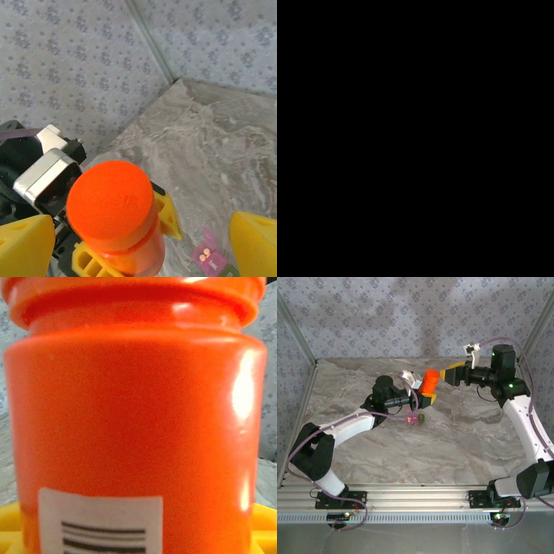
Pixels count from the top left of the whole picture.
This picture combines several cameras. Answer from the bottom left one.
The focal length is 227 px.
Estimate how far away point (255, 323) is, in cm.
51.5
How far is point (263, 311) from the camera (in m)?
0.488
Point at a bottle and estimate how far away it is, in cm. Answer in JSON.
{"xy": [134, 409], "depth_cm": 4.2}
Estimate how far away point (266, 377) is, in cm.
57.0
